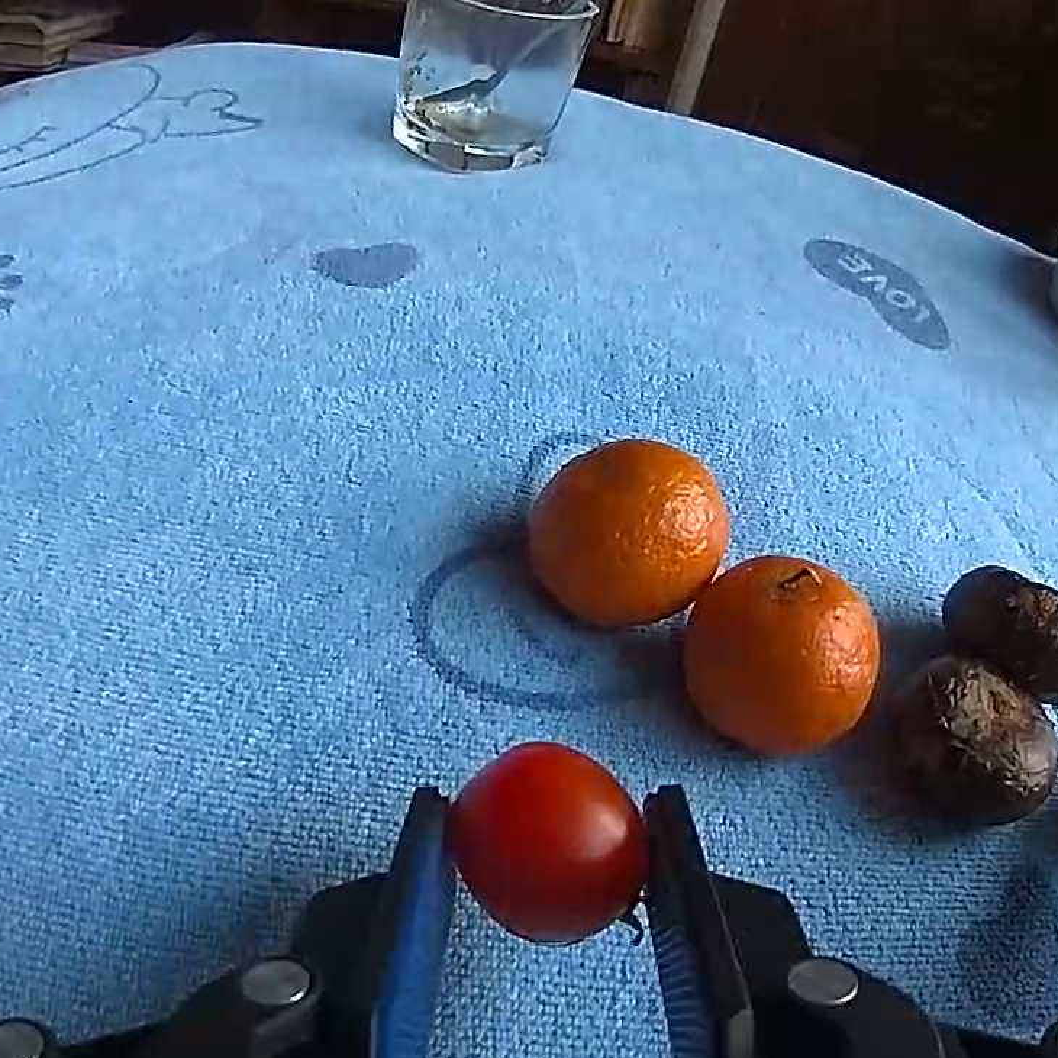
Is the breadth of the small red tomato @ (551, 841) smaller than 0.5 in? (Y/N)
N

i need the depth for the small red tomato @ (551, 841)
roughly 4.3 in

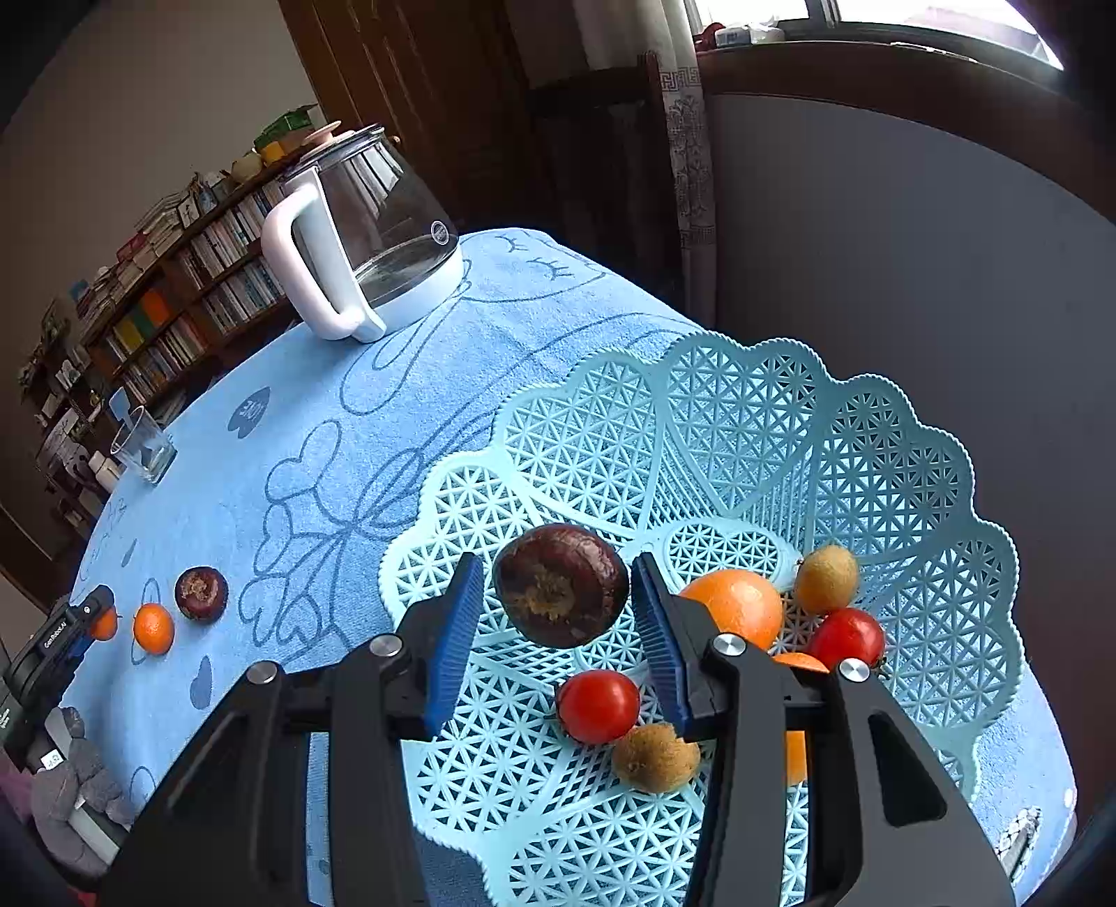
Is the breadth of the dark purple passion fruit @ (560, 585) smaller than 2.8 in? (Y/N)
Y

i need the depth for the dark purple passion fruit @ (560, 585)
roughly 4.4 in

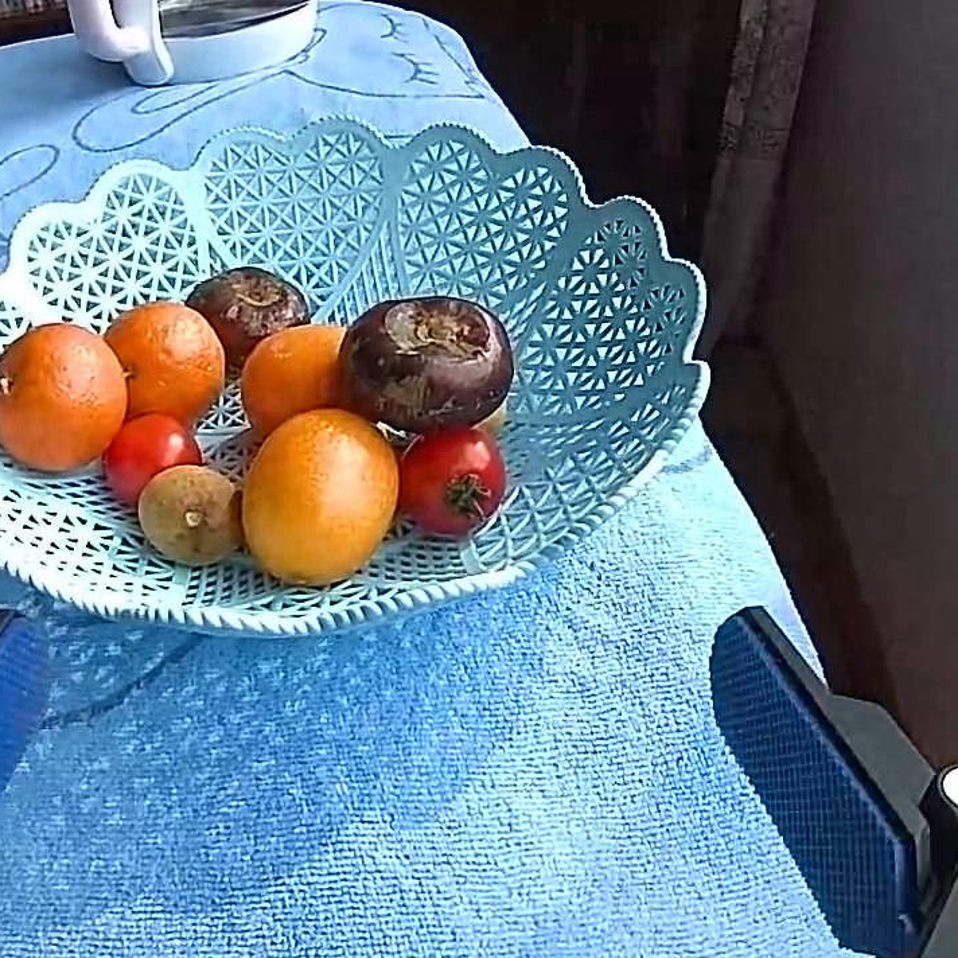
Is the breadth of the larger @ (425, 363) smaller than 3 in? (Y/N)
Y

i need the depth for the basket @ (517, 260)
roughly 10.7 in

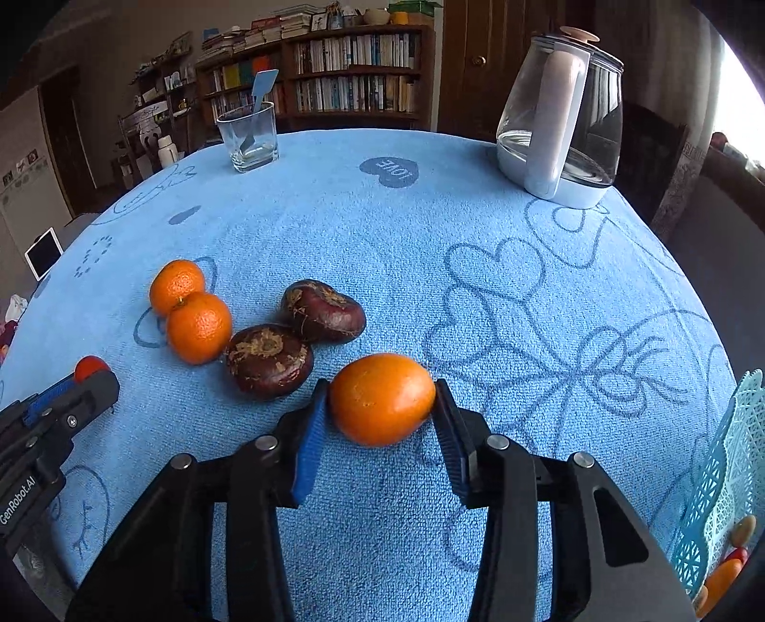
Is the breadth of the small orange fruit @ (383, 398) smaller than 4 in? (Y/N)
Y

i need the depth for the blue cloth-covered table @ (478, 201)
roughly 9.4 in

